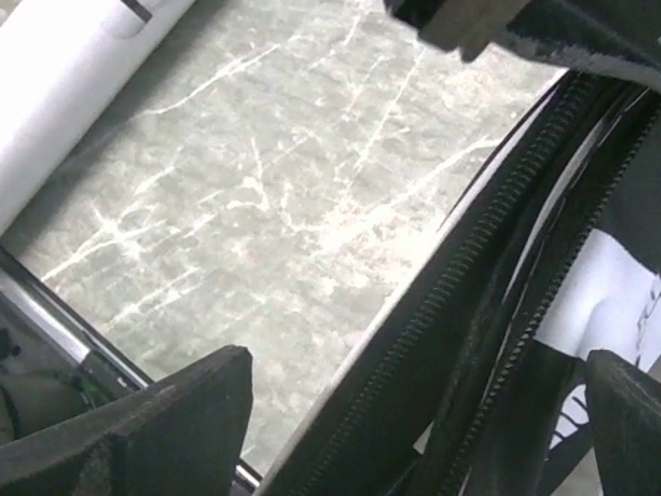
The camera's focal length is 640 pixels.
Tell me which of point (232, 434) and point (229, 322) sits nearer to the lens.
(A) point (232, 434)
(B) point (229, 322)
-> A
Point (86, 331) is how far from the camera?
(A) 15.7 in
(B) 10.0 in
-> A
Which of point (198, 191) and point (624, 219) is at the greater distance from the camera?
(A) point (624, 219)
(B) point (198, 191)
-> B
Any idea how far point (198, 191) is from point (464, 112)?
(A) 29.8 in
(B) 10.8 in
(C) 6.5 in
(D) 17.9 in
-> C
Need depth of point (130, 46) from the camera.
(A) 27.5 in
(B) 15.7 in
(C) 9.0 in
(D) 5.1 in
-> B
Work out how far point (464, 112) is from the camera's viewpoint.
(A) 14.4 in
(B) 7.4 in
-> A
What is the direct line distance between point (232, 434) and point (229, 322)?
(A) 9.5 in
(B) 4.0 in
(C) 6.2 in
(D) 14.5 in
-> A
